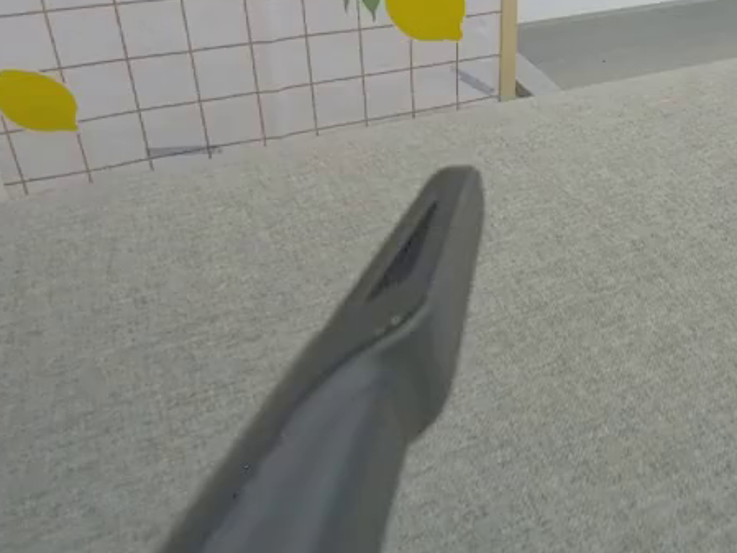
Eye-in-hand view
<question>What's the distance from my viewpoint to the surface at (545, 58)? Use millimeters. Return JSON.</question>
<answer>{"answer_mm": 952}</answer>
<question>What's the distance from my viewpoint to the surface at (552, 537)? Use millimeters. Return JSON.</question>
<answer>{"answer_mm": 154}</answer>
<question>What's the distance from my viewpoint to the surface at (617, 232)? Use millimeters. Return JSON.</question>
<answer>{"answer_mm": 218}</answer>
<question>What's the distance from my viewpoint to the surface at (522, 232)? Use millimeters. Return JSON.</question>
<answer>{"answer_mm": 222}</answer>
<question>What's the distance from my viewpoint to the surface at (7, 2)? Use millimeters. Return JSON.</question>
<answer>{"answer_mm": 620}</answer>
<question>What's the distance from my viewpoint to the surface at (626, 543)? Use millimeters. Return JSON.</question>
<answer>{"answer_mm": 150}</answer>
